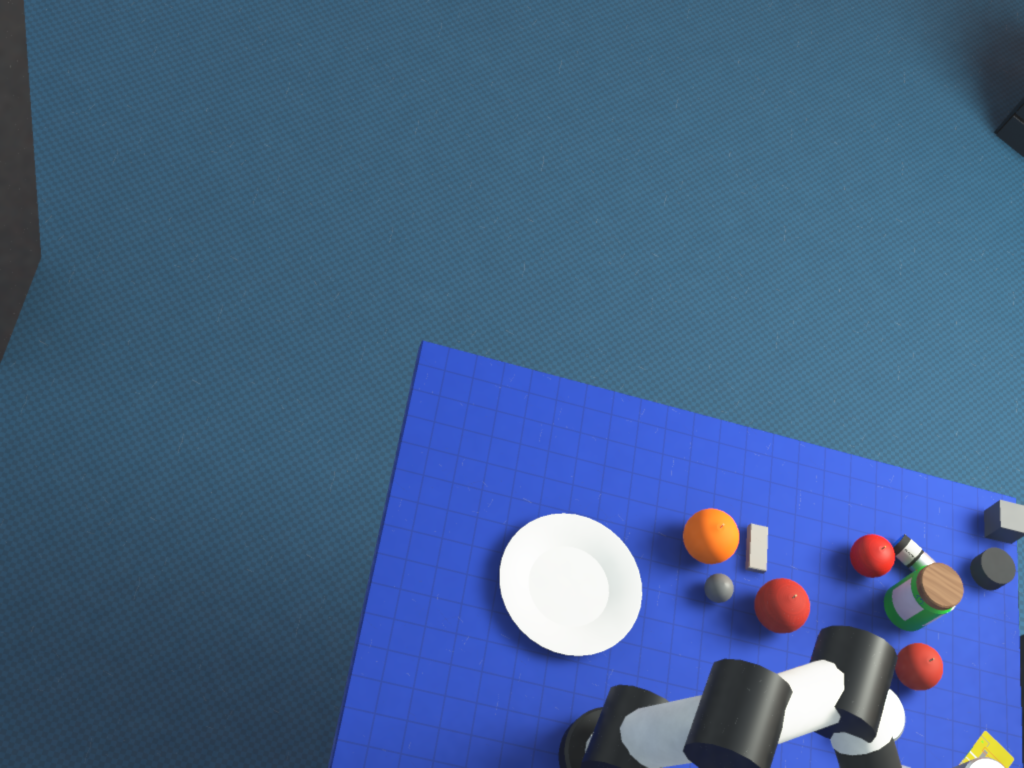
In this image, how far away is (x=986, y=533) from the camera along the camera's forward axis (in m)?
2.093

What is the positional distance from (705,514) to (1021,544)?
131.7cm

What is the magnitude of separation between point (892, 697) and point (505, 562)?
55.3 centimetres

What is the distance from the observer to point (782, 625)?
189.0 cm

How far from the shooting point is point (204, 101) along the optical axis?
2.936 m

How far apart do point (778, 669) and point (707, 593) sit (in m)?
0.141

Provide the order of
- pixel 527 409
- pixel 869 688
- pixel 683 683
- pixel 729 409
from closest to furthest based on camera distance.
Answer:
pixel 869 688, pixel 683 683, pixel 527 409, pixel 729 409

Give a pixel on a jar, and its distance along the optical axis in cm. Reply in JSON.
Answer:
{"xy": [923, 596], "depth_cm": 190.7}

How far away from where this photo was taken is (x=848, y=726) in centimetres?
158.5

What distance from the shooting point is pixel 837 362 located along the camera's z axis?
3047 mm

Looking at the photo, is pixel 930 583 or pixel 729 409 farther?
pixel 729 409

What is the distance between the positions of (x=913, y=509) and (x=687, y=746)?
0.737m

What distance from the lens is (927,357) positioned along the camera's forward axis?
311.5 cm

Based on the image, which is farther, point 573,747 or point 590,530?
point 590,530

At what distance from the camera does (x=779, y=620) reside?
188.7cm

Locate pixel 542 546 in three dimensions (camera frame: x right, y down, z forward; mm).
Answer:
(41, 218, 1900)

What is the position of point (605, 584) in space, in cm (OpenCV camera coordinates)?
(12.6, 27.0, 190.1)

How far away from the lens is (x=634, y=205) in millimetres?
3099
